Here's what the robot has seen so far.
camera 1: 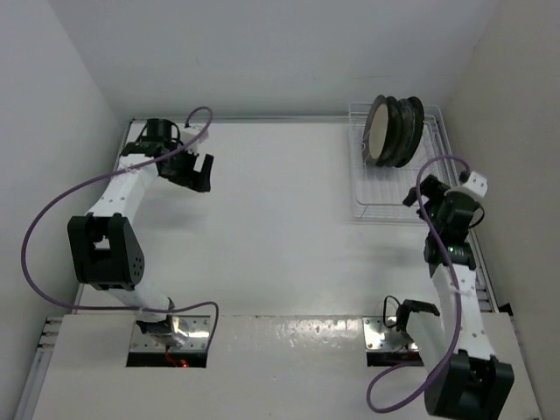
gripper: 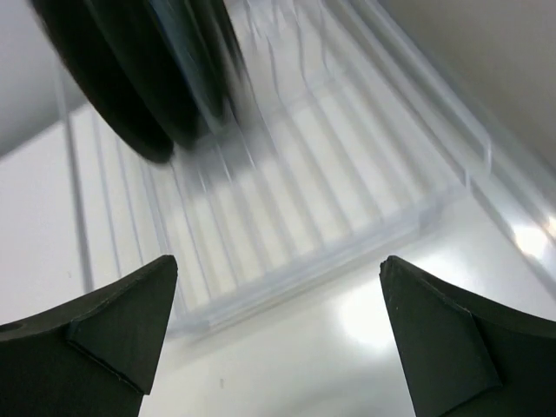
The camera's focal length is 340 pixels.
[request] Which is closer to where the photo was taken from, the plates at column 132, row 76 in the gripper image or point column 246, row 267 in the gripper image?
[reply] the plates at column 132, row 76 in the gripper image
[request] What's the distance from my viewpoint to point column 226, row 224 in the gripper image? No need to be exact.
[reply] approx. 373 mm
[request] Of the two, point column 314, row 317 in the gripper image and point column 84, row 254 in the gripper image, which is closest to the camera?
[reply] point column 314, row 317 in the gripper image
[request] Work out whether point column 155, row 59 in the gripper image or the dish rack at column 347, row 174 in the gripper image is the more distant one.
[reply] the dish rack at column 347, row 174 in the gripper image
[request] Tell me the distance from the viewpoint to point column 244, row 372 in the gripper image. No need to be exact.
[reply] approx. 317 mm
